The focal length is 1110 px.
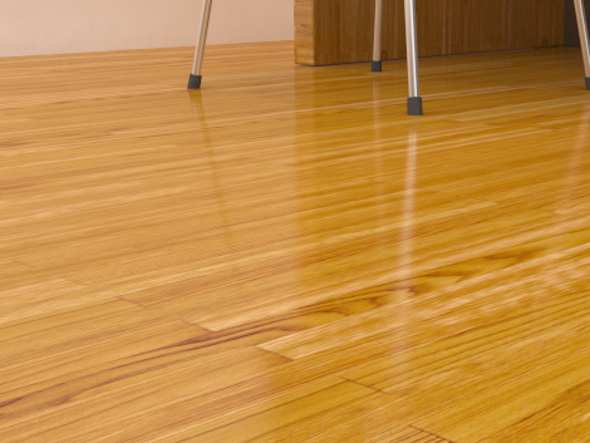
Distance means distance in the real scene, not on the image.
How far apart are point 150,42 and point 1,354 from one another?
1.91 metres

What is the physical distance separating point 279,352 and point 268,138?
0.61 metres

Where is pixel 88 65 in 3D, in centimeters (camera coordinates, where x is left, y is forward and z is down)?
(35, 192, -27)

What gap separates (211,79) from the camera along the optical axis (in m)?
1.66

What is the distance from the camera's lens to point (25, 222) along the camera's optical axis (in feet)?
2.39

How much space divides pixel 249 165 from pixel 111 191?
0.47 feet

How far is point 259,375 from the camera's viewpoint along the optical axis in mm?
450

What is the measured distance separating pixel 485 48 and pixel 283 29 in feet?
1.91

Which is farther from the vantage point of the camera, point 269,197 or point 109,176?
point 109,176

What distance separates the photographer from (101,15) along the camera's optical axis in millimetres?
2244

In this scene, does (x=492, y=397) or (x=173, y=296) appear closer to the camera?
(x=492, y=397)

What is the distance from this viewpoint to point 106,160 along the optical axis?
965mm

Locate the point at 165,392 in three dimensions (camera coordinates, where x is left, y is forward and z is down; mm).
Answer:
(50, 434, 66)

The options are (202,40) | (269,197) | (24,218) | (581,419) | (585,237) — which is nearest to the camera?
(581,419)

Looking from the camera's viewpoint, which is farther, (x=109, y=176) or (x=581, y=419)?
(x=109, y=176)

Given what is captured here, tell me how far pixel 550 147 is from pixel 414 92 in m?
0.26

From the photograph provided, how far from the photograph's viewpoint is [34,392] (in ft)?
1.44

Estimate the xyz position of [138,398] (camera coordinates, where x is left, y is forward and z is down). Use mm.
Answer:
(59, 429, 67)

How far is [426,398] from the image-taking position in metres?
0.42

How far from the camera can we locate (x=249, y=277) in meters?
0.59

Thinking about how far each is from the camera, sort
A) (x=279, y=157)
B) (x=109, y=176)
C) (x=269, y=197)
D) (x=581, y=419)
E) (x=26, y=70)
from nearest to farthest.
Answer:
(x=581, y=419), (x=269, y=197), (x=109, y=176), (x=279, y=157), (x=26, y=70)

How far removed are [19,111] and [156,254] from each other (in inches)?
28.3

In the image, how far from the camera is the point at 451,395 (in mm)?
424
